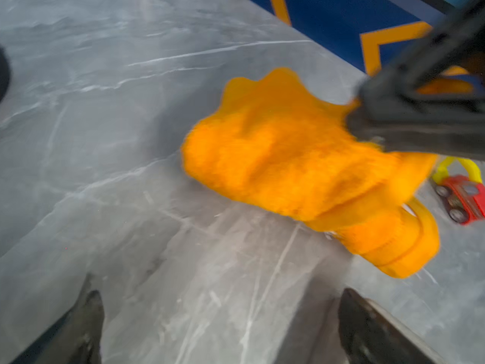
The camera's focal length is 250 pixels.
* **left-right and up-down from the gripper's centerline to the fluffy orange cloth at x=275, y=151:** Right by 3.1 centimetres / up by 2.2 centimetres
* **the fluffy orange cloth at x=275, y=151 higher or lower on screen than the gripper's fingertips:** Higher
